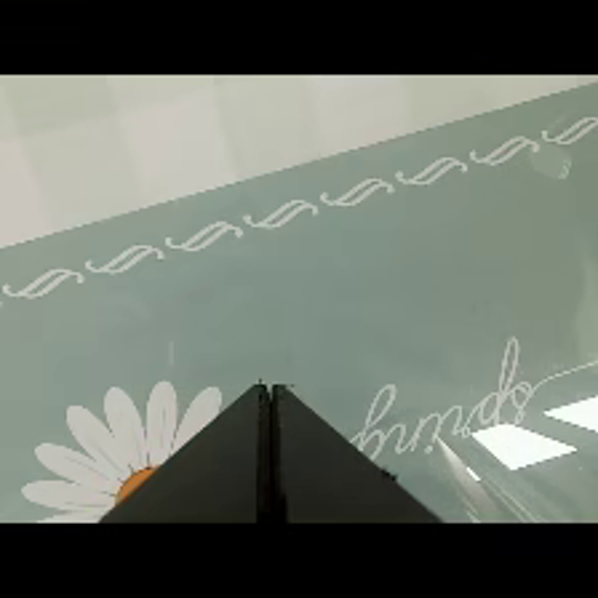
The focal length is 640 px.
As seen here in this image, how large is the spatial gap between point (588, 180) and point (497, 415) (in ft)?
0.394

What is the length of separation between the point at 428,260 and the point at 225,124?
110mm

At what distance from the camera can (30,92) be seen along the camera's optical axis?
252 millimetres

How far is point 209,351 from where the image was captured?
0.288 meters

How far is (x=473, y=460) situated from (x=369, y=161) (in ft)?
0.519

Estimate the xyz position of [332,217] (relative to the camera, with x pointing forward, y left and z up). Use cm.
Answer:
(28.4, -2.4, 4.1)

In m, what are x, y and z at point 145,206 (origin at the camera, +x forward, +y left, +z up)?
(0.270, 0.056, 0.043)

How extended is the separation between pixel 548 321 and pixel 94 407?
8.59 inches

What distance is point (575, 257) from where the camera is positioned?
307 millimetres

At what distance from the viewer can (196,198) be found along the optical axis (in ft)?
0.895

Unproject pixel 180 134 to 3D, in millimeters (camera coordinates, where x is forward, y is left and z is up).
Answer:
(266, 41, 73)

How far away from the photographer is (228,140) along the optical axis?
270mm

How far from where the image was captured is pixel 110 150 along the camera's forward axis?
0.263 metres

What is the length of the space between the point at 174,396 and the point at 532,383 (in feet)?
0.575

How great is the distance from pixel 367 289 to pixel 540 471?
0.449ft

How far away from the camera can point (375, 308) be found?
0.296 metres

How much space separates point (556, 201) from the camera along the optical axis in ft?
0.982

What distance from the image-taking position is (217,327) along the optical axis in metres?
0.286
